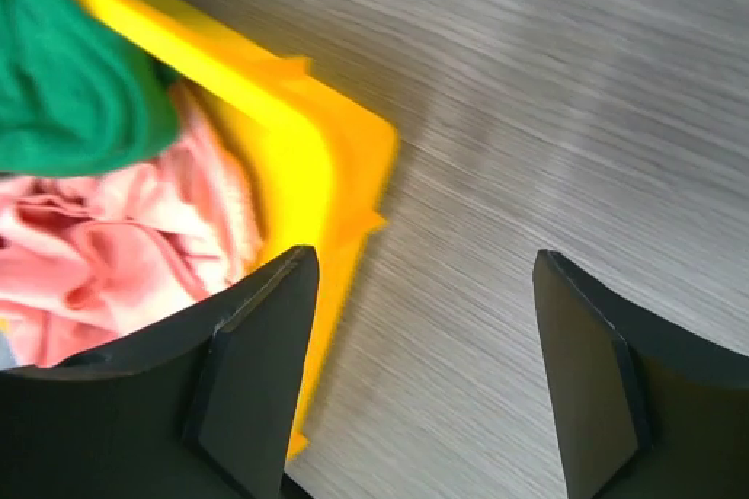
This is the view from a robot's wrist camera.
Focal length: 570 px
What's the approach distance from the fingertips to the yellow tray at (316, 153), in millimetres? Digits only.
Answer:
43
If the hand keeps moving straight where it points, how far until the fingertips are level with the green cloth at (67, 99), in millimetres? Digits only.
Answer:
104
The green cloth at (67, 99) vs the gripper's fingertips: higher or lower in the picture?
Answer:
higher
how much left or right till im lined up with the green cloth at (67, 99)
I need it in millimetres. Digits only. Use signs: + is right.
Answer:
-155
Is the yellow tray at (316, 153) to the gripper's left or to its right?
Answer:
left
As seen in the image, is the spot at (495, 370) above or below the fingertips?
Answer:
below
